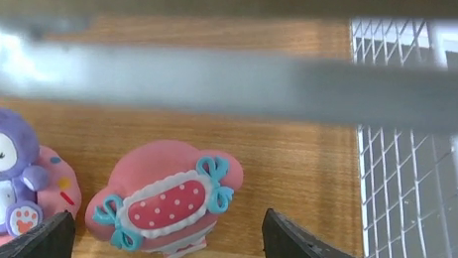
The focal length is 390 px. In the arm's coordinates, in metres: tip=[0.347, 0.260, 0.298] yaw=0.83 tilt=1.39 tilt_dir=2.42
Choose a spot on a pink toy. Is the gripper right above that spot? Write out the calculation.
Pink toy: pixel (166, 194)
Where the gripper would land: (168, 220)
Offset right in the image ≈ 0.003 m
Offset up in the image ≈ -0.003 m
Image right, in the arm's axes = (cos(yaw), sin(yaw)) = (cos(0.83), sin(0.83)) = (0.675, 0.738)
Image up, in the arm's axes = (-sin(yaw), cos(yaw)) = (-0.738, 0.675)
Move = offset right × image right + offset up × image up = 0.003 × (0.675, 0.738) + (-0.003) × (-0.738, 0.675) = (0.004, 0.000) m
Target = tip + move = (0.347, 0.260) + (0.004, 0.000) = (0.351, 0.260) m
Distance to move = √(0.004² + 0.000²) = 0.004 m
Lined up (within 0.02 m)? 0.004 < 0.02, so yes
